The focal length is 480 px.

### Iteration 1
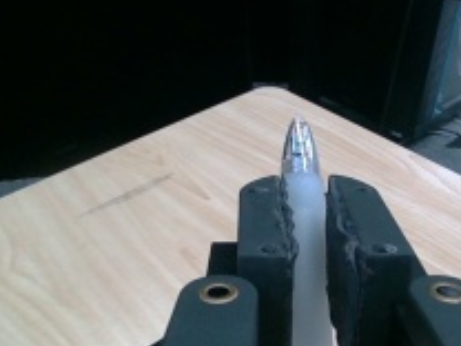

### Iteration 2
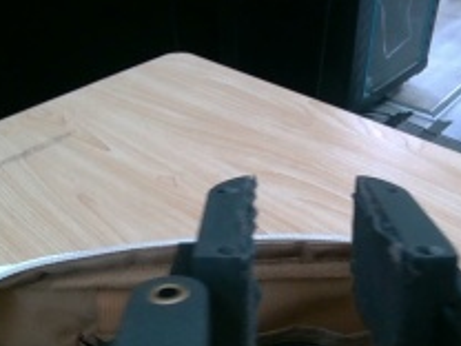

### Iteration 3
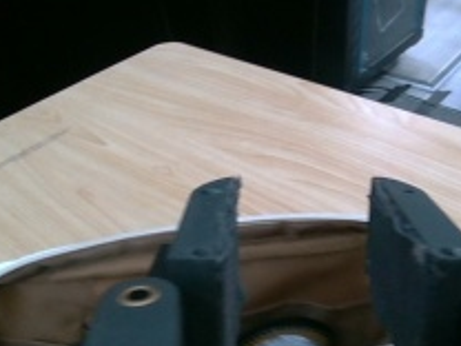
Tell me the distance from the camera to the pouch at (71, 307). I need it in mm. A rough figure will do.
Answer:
203 millimeters
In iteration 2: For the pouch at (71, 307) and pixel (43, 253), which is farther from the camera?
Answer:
pixel (43, 253)
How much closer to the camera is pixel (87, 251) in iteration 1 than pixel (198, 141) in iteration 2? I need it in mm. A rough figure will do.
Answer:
58 millimeters
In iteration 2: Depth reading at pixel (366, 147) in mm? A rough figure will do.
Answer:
420 millimeters
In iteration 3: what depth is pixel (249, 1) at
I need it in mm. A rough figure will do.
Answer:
1415 millimeters
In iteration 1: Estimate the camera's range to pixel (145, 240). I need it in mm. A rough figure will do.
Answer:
385 millimeters
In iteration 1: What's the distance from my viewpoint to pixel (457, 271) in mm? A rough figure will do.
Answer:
344 millimeters
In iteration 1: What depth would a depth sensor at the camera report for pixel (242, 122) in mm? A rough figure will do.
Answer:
522 millimeters
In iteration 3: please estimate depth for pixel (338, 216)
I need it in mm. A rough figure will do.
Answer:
188 millimeters
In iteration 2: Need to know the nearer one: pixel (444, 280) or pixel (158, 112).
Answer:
pixel (444, 280)
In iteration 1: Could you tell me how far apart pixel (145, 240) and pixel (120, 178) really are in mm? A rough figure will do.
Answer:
89 millimeters
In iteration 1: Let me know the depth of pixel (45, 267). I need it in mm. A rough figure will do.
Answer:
368 millimeters
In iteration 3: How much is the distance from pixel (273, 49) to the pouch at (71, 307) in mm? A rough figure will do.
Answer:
1350 millimeters
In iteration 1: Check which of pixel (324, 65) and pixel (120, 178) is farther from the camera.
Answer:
pixel (324, 65)
